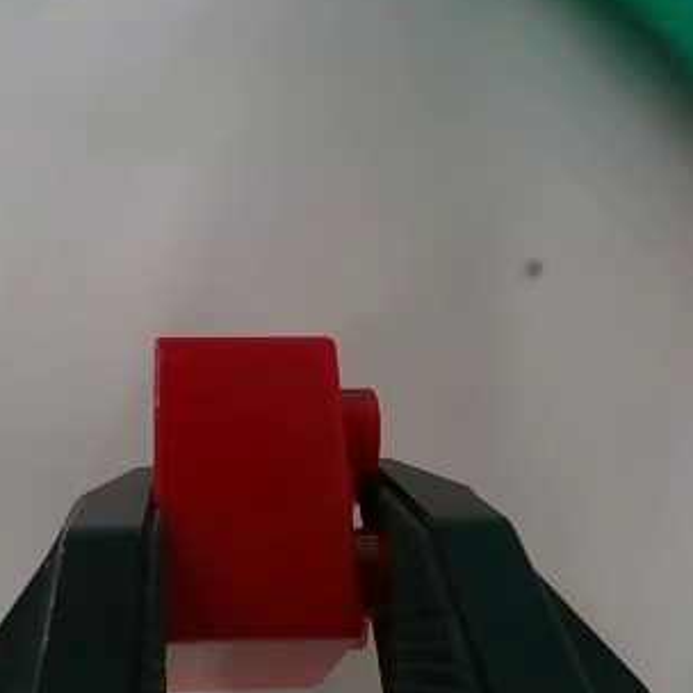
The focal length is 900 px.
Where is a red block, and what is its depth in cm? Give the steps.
Pixel: (261, 454)
Edges: (160, 514), (352, 514)
Size in the image = 352 - 160 = 192 px
True size ≈ 1.8 cm
Distance from the camera = focal length * true size / size in the image = 900 * 1.8 / 192 = 8.4 cm
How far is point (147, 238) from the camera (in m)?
0.156
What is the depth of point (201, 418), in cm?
9.1
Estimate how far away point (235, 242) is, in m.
0.153
